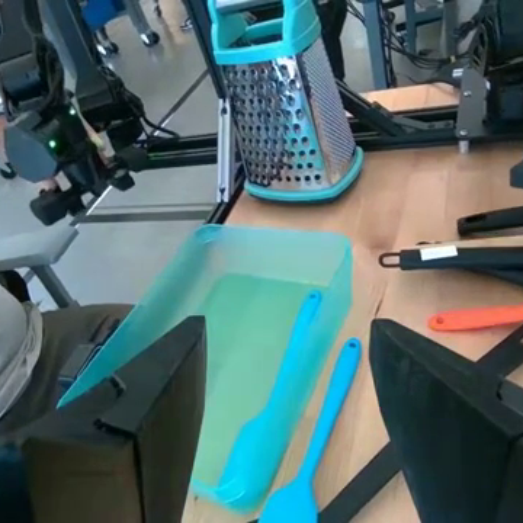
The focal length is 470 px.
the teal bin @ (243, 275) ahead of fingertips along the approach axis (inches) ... 16.3
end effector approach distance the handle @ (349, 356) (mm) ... 265
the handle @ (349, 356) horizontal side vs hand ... right
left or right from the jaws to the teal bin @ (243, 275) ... left
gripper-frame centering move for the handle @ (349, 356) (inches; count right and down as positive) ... (3.1, 6.8)
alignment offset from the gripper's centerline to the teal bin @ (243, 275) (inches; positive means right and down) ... (-0.7, 6.1)
